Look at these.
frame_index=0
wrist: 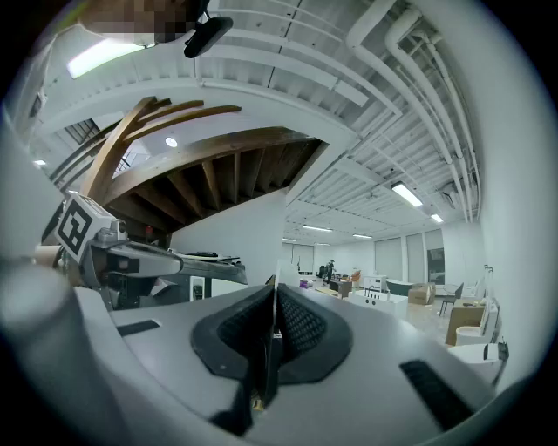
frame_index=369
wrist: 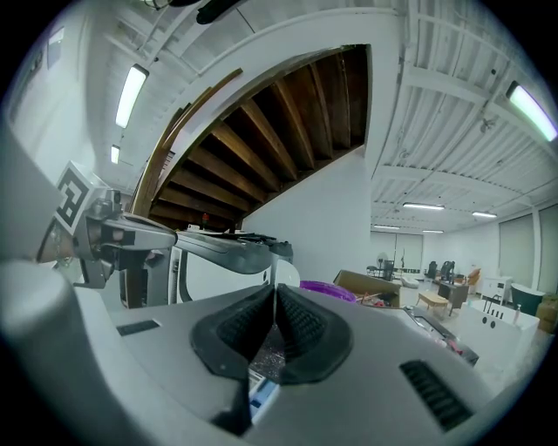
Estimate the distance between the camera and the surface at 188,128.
Approx. 0.94m.
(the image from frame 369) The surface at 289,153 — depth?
Approx. 1.39m.
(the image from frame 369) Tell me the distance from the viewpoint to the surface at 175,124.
Approx. 0.94m.
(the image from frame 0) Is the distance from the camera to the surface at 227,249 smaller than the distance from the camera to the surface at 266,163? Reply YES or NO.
NO.
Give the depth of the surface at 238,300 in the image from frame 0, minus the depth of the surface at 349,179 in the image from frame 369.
-1.45m.
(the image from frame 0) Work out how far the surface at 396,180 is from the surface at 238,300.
Approx. 2.79m.
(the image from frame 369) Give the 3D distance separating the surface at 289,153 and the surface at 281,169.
Approx. 0.20m.
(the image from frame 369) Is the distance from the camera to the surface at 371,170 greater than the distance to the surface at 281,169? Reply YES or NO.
YES.
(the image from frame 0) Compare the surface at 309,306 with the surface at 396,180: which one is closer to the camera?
The surface at 309,306.
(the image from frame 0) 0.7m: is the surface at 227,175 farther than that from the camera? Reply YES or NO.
YES.
